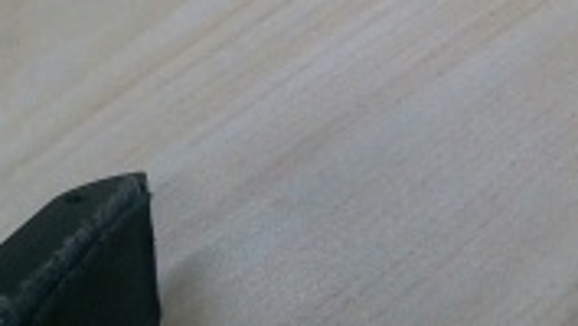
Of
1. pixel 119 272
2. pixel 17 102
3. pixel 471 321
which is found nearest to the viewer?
pixel 119 272

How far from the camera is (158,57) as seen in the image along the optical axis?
0.433 feet

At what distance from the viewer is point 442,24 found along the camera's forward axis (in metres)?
0.130

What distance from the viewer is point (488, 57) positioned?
0.126 m

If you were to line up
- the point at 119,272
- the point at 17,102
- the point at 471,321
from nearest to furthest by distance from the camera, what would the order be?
1. the point at 119,272
2. the point at 471,321
3. the point at 17,102

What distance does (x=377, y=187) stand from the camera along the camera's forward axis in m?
0.116

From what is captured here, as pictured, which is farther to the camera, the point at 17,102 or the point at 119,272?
the point at 17,102

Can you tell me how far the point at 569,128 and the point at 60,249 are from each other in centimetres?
8.5

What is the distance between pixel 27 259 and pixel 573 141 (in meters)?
0.087

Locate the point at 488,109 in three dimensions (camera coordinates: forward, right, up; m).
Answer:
(0.121, 0.035, 0.009)

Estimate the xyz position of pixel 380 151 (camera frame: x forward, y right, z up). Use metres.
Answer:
(0.119, 0.016, 0.002)

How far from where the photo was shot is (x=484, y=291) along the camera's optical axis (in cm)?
10.6

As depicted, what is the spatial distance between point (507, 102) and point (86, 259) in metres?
0.078

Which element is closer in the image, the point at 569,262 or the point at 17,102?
the point at 569,262

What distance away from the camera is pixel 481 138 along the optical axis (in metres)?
0.118

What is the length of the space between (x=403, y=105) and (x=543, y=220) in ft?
0.102

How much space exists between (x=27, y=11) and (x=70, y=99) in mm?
23

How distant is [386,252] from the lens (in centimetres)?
11.1

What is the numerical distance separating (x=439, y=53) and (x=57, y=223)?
7.6 centimetres

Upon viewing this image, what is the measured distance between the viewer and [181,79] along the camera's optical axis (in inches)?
5.09

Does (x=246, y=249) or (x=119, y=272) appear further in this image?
(x=246, y=249)

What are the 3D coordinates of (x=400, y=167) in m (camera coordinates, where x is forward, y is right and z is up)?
(0.117, 0.019, -0.001)

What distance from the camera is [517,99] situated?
121 mm
